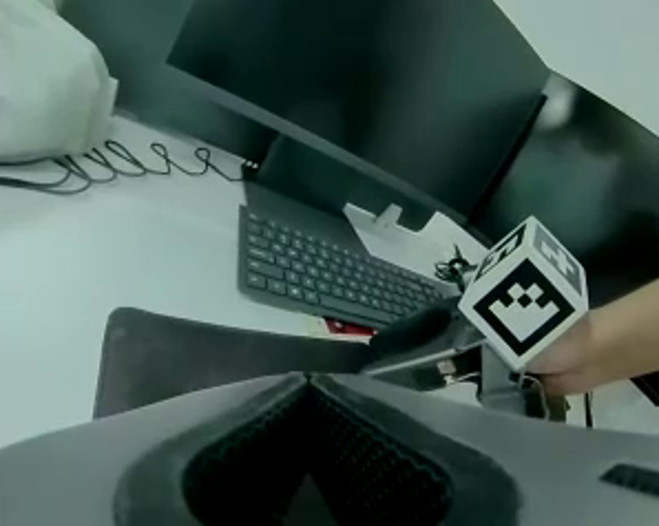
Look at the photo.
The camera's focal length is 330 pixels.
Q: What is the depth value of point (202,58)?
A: Approximately 0.311 m.
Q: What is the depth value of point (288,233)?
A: Approximately 0.400 m.
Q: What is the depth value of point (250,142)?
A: Approximately 0.546 m.
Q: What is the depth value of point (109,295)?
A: Approximately 0.222 m.
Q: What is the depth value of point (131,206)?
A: Approximately 0.311 m.
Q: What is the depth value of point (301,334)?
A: Approximately 0.317 m.
